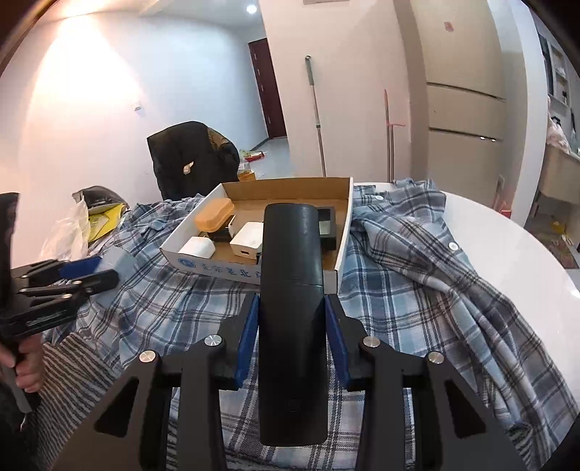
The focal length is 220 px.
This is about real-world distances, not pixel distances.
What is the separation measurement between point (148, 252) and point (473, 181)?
1500mm

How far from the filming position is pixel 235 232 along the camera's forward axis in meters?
0.332

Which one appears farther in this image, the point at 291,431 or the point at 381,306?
the point at 381,306

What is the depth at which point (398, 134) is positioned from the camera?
51.60 inches

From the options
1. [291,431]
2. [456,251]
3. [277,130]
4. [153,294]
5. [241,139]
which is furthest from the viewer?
[277,130]

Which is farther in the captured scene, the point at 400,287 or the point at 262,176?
the point at 262,176

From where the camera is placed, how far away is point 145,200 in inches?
67.91

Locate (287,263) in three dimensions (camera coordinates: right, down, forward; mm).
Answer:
(-1, 12, 122)

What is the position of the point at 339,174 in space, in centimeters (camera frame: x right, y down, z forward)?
(39.8, -53.1, 167.3)

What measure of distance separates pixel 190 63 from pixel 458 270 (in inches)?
124.34

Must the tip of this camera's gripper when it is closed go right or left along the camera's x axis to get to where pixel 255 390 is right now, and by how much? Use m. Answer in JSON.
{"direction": "left", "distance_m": 0.029}

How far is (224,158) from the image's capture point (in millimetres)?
1394

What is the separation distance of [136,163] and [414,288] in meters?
2.157

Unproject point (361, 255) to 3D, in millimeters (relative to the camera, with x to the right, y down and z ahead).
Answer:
(85, 15, 254)

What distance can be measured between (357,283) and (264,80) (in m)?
4.579

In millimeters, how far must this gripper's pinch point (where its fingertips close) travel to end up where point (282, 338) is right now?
28

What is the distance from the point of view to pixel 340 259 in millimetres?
203

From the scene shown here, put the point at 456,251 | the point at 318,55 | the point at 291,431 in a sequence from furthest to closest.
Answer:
the point at 318,55 → the point at 456,251 → the point at 291,431

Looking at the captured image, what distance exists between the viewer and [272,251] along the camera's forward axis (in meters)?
0.128

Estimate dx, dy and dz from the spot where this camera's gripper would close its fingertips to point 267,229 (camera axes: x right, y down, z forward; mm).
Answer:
(-14, -45, 8)

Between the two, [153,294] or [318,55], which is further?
[318,55]

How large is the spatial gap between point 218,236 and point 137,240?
0.191 metres

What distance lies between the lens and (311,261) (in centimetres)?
12.5

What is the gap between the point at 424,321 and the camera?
17.2 cm

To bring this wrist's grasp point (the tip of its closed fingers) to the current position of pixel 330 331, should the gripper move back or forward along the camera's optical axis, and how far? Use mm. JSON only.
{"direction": "back", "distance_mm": 31}

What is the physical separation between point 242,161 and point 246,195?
9.158 ft

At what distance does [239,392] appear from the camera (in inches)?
5.92
